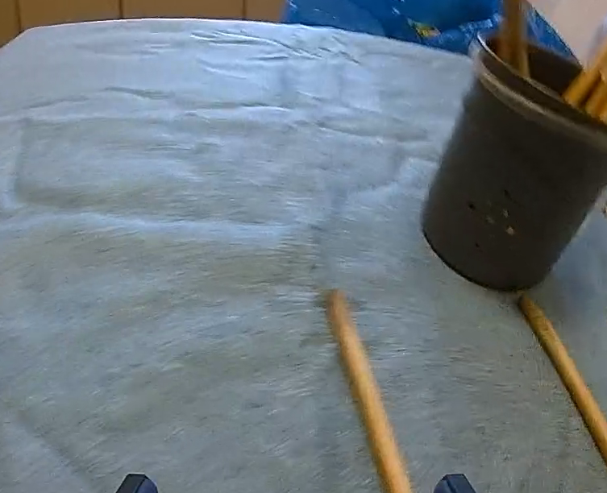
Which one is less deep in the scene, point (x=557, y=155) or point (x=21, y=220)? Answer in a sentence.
Point (x=557, y=155) is the nearer one.
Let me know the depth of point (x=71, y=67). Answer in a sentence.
It's 13.9 inches away.
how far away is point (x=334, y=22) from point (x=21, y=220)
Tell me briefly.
About 21.9 inches.
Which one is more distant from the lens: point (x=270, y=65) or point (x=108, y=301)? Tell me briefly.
Point (x=270, y=65), by depth.
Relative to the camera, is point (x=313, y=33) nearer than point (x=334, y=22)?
Yes
